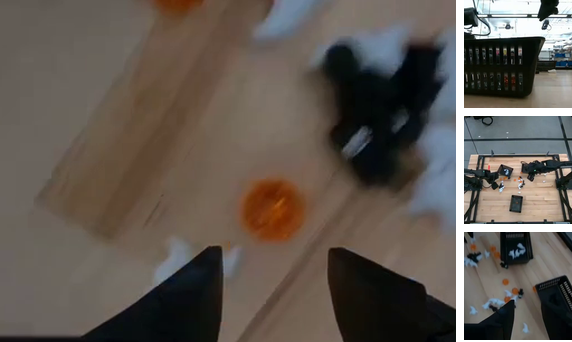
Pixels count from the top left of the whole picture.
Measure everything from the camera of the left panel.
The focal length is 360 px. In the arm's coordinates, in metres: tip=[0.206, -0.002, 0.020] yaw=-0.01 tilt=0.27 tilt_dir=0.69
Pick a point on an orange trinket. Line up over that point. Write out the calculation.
Orange trinket: at (272, 209)
Going straight down, the gripper lands at: (261, 240)
Error right in the image ≈ 0.003 m
Error up in the image ≈ 0.013 m
Image right, in the arm's axes = (cos(yaw), sin(yaw)) = (cos(-0.01), sin(-0.01)) = (1.000, -0.010)
Image up, in the arm's axes = (-sin(yaw), cos(yaw)) = (0.010, 1.000)
Move = error right · image right + error up · image up = 0.003 · (1.000, -0.010) + 0.013 · (0.010, 1.000) = (0.003, 0.013) m
Target = tip + move = (0.206, -0.002) + (0.003, 0.013) = (0.209, 0.011) m
Distance to move = √(0.003² + 0.013²) = 0.013 m
Lined up before moving (within 0.02 m)? 0.013 < 0.02, so yes
